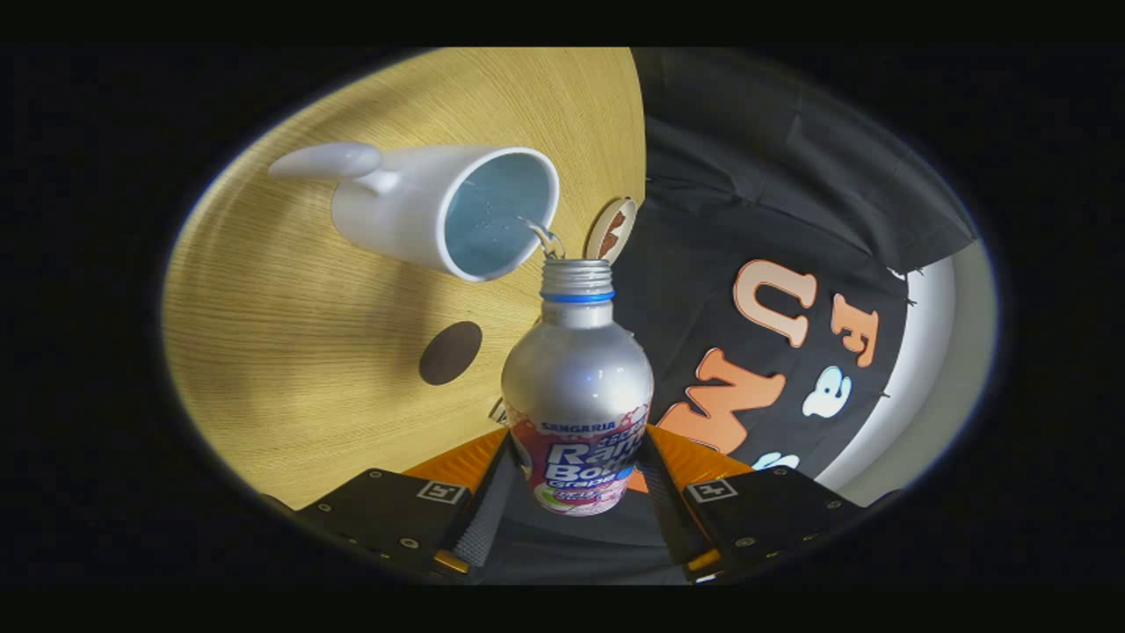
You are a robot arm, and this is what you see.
[request] the silver aluminium bottle at [576, 381], width
[reply] It's about 5.9 cm across.
[request] From this vantage point, how far off is the silver aluminium bottle at [576, 381]?
[reply] Estimated at 9.5 cm.
